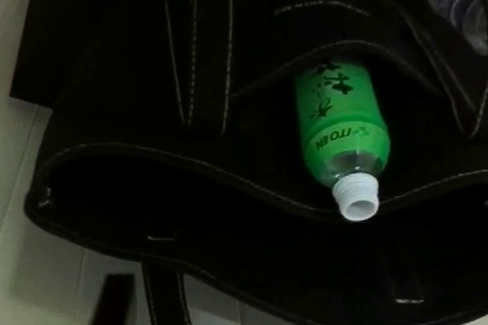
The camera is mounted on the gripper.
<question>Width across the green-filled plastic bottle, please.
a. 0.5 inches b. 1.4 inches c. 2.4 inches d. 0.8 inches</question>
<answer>c.</answer>
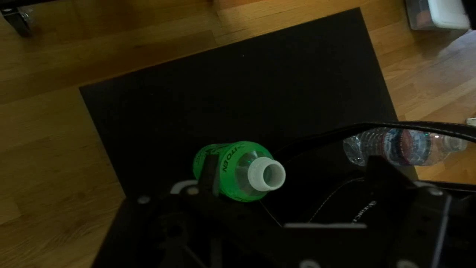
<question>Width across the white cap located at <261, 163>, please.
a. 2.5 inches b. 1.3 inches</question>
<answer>b.</answer>
